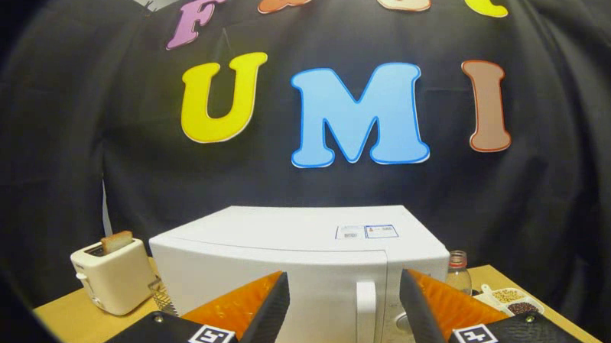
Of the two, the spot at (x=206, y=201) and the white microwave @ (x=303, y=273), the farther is the spot at (x=206, y=201).
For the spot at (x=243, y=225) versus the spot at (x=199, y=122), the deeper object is the spot at (x=199, y=122).
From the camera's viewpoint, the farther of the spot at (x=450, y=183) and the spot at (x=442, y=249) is the spot at (x=450, y=183).
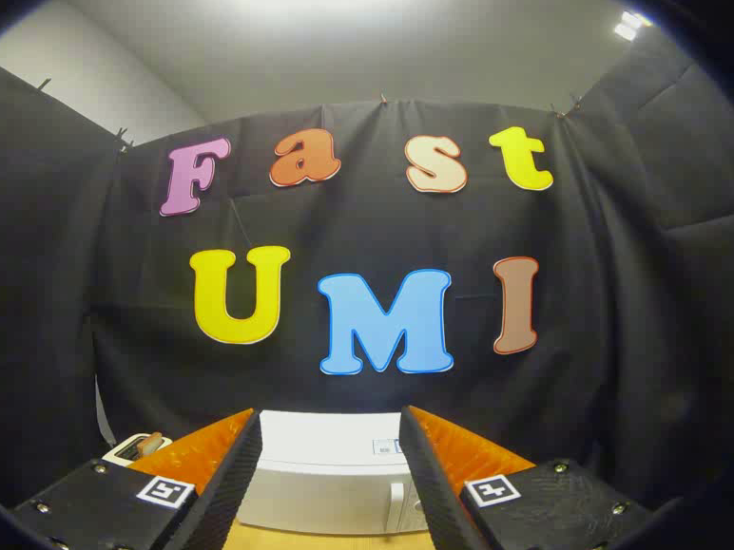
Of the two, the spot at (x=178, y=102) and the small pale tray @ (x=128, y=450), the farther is the spot at (x=178, y=102).
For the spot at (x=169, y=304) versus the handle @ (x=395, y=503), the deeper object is the spot at (x=169, y=304).
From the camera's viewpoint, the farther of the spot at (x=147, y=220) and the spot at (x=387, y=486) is the spot at (x=147, y=220).
